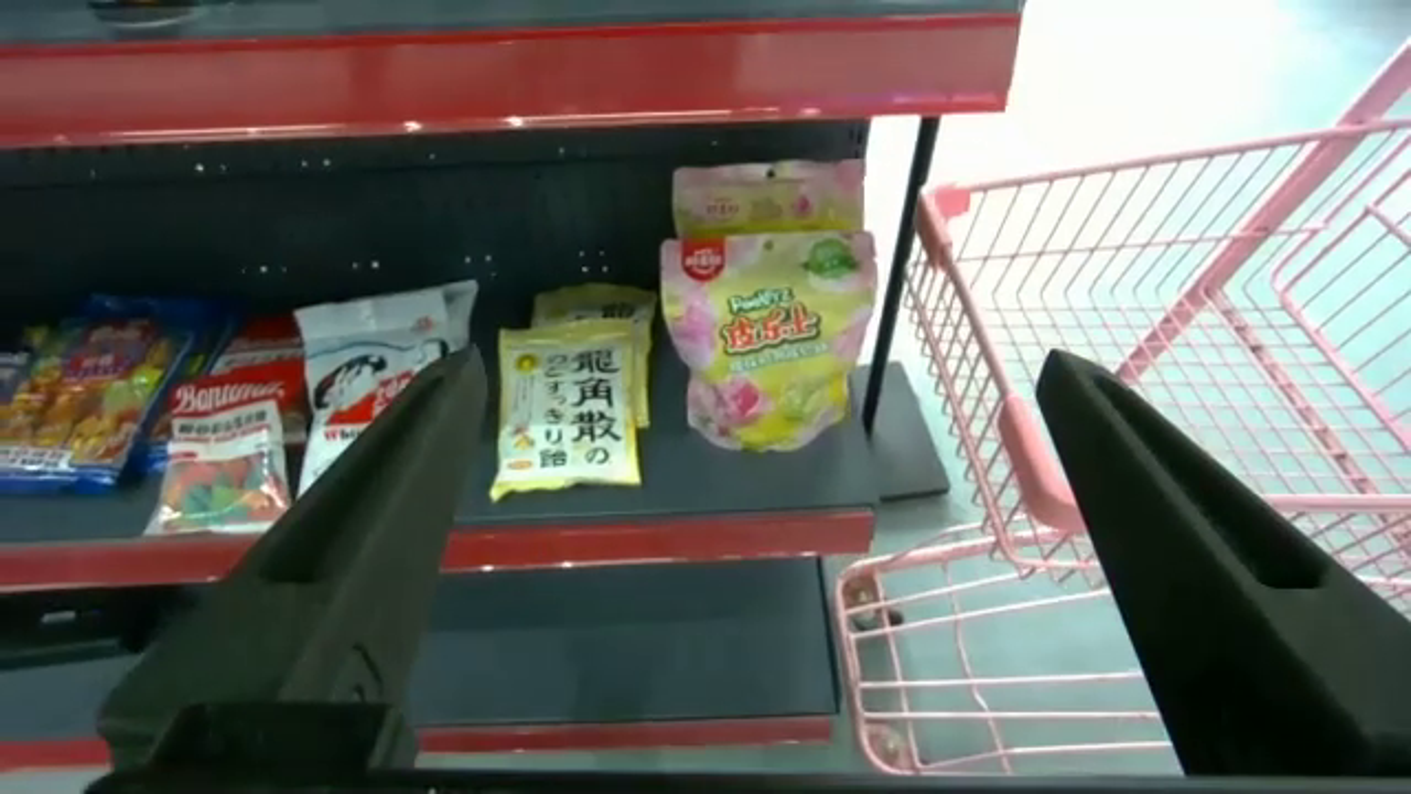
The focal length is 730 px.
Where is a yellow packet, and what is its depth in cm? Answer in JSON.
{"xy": [569, 409], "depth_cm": 67.1}
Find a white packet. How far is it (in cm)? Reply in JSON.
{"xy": [362, 378], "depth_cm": 67.6}
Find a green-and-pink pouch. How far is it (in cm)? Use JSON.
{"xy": [770, 309], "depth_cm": 57.9}
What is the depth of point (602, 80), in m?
0.306
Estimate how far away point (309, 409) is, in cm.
67.5
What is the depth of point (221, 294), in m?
0.790
